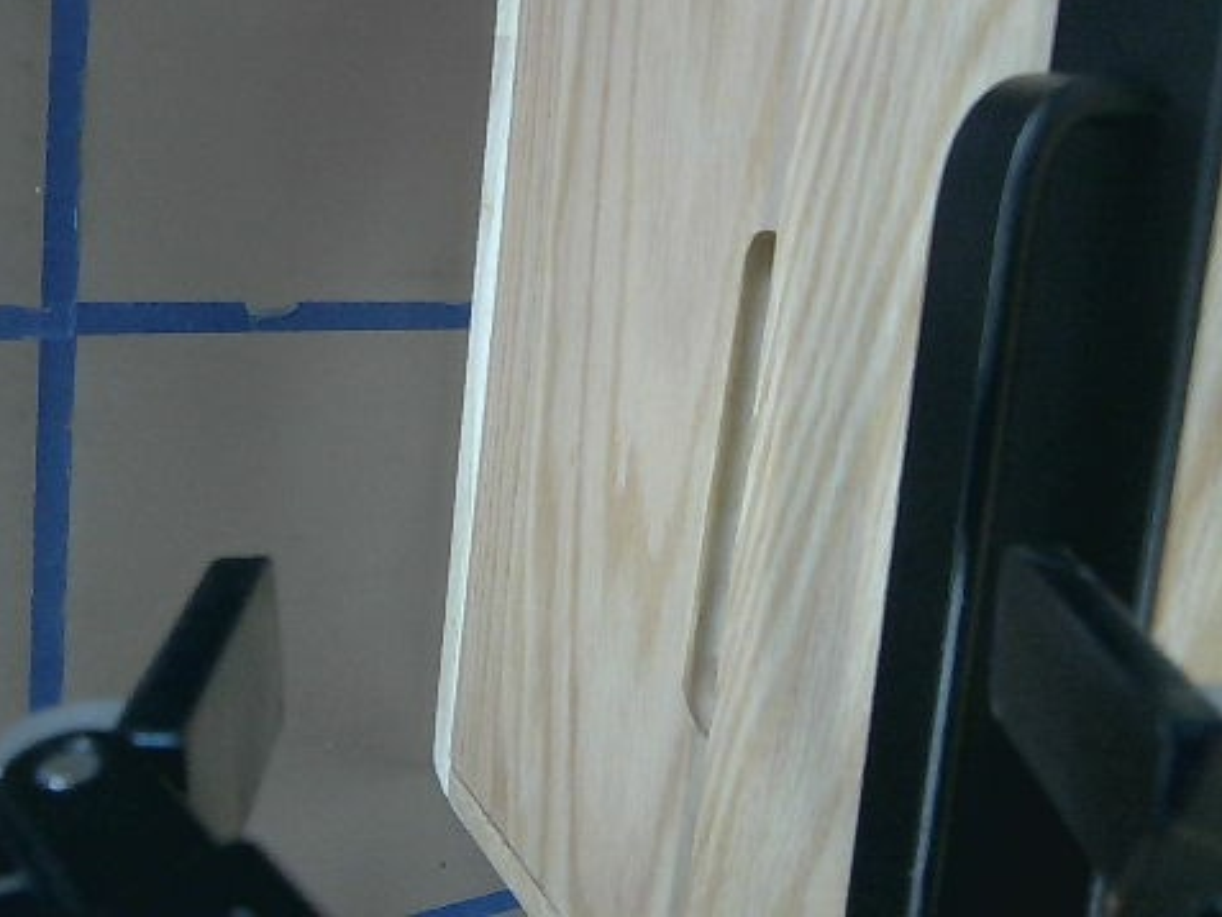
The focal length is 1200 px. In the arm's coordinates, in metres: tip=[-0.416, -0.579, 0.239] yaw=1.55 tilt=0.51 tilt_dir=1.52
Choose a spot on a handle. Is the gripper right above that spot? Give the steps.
Handle: at (992, 511)
Where the gripper would land: (219, 278)
Error right in the picture ≈ 0.052 m
Error up in the picture ≈ 0.005 m, ignoring height (the point only appears below the landing spot because of the viewpoint)
Picture right, in the arm's axes = (cos(yaw), sin(yaw)) = (cos(1.55), sin(1.55)) = (0.021, 1.000)
Picture up, in the arm's axes = (-sin(yaw), cos(yaw)) = (-1.000, 0.021)
Move = error right × picture right + error up × picture up = 0.052 × (0.021, 1.000) + 0.005 × (-1.000, 0.021) = (-0.004, 0.052) m
New position = tip + move = (-0.416, -0.579) + (-0.004, 0.052) = (-0.420, -0.527) m
Distance to move = √((-0.004)² + 0.052²) = 0.052 m
Lined up (within 0.02 m)? 0.052 ≥ 0.02, so no
